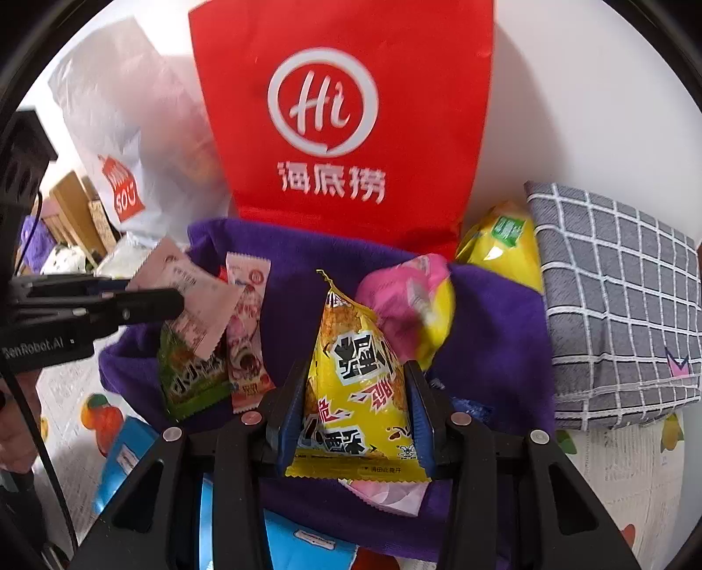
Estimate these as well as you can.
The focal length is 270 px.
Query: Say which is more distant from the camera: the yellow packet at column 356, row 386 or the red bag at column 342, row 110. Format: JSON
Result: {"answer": "red bag"}
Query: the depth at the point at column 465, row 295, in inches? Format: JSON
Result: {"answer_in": 8.4}
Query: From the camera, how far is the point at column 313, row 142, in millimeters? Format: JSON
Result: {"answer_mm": 177}
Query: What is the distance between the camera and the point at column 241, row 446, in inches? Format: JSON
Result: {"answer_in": 2.5}
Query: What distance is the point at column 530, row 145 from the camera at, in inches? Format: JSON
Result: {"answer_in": 8.3}
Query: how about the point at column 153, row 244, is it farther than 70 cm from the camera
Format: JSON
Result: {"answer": false}
